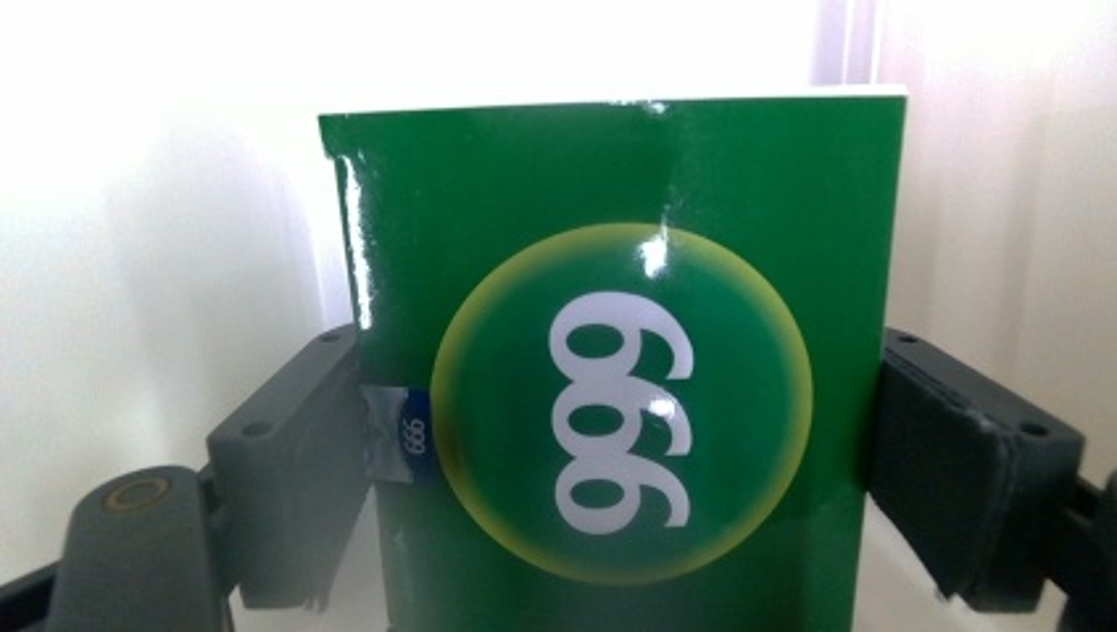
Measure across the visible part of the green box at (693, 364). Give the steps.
Actual size: about 6.5 cm
Opposite edges: (366, 370), (877, 361)
Size in the image = sqrt((877 - 366)^2 + (370 - 361)^2) = 511 px
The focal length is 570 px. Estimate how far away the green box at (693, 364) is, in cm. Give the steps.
Distance = focal length * actual size / size in the image = 570 * 6.5 / 511 = 7.3 cm
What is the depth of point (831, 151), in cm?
6.3
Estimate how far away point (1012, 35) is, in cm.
14.2
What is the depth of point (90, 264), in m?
0.170
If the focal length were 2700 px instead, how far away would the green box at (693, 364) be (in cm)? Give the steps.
Distance = focal length * actual size / size in the image = 2700 * 6.5 / 511 = 34.3 cm
